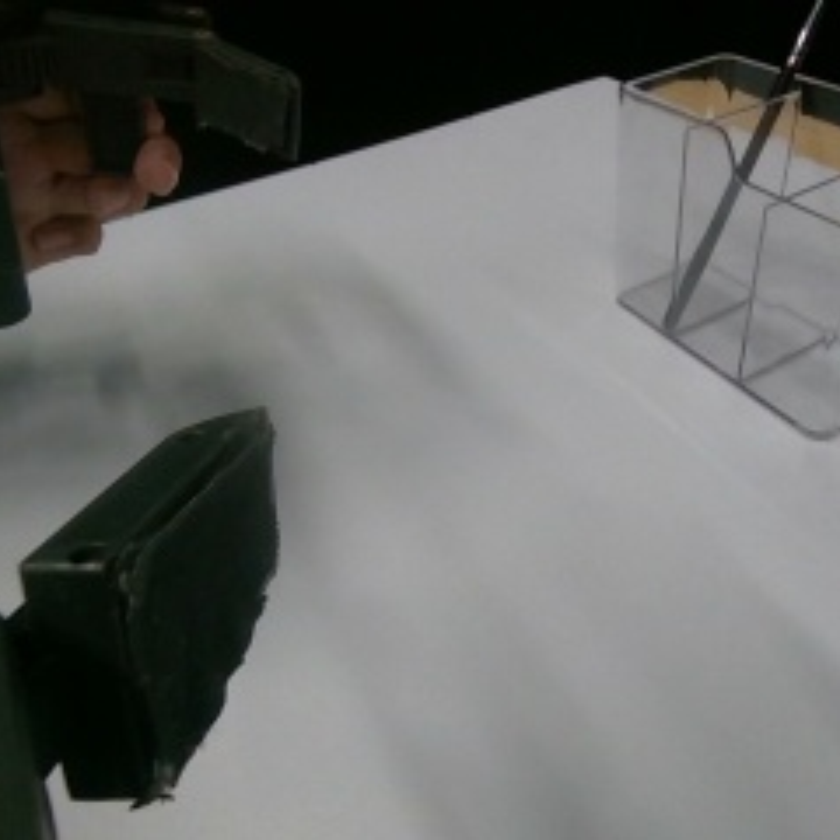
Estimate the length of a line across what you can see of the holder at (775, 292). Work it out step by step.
Real span ≈ 11.8 cm
Edge pixels: (735, 380), (824, 82)
Span in pixels = √((824 − 735)² + (380 − 82)²) = 311 px
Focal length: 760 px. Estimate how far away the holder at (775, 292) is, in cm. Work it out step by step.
Depth = focal length × real span ÷ span in pixels = 760 × 11.8 ÷ 311 = 28.8 cm
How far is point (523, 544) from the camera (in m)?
0.262
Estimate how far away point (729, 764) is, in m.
0.201
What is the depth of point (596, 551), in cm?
25.7
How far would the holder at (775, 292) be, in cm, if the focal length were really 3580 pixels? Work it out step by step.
Depth = focal length × real span ÷ span in pixels = 3580 × 11.8 ÷ 311 = 135.8 cm
